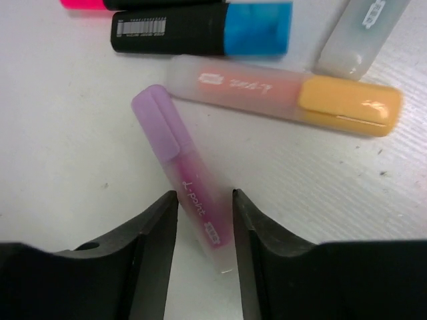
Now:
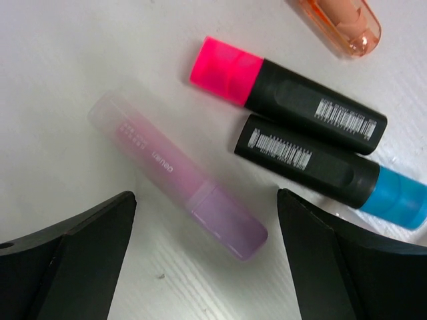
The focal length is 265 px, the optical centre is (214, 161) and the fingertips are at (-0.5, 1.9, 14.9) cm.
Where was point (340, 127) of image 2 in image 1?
out of view
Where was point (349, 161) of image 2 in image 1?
[198, 10]
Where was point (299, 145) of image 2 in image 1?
[154, 17]
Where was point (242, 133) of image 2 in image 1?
[112, 28]
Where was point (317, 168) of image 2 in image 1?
[173, 28]
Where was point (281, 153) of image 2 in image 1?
[143, 29]
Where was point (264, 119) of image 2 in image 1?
[124, 11]
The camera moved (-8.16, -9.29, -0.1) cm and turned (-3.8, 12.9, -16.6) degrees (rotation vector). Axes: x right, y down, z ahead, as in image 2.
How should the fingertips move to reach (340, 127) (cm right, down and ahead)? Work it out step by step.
In image 1: out of view, so can't triangulate
Depth: about 13.2 cm
Right of the camera = (x - centre x) * depth / focal length = (340 - 214) * 13.2 / 265 = 6.3 cm
Down from the camera = (y - centre y) * depth / focal length = (127 - 161) * 13.2 / 265 = -1.7 cm
From the fingertips = (right, down, depth) - fingertips = (6.3, -1.7, 13.2) - (-0.5, 1.9, 14.9) = (6.8, -3.6, -1.7) cm
Is that point where the fingertips would close? no
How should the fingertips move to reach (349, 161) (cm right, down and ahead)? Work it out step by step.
In image 1: (198, 10)
Lens distortion: small
With the camera's turn undone = (198, 10) rotated by (3.8, -12.9, 16.6) degrees = (185, -25)
Parallax in y = -25 - 161 = -186 px
Pixels from centre = -25 - 161 = -186 px
Depth = (focal length * move down - pixels from centre * move ahead) / parallax = (265 * (-9.29) - (-186) * (-0.1)) / (-186) = (-2461.85 - 18.6) / (-186) = -2480.45 / (-186) = 13.3 cm
Right of the camera = (x - centre x) * depth / focal length = (349 - 214) * 13.3 / 265 = 6.8 cm
Down from the camera = (y - centre y) * depth / focal length = (161 - 161) * 13.3 / 265 = 0.0 cm
From the fingertips = (right, down, depth) - fingertips = (6.8, 0.0, 13.3) - (-0.5, 1.9, 14.9) = (7.3, -1.9, -1.6) cm
Is that point where the fingertips would close? no
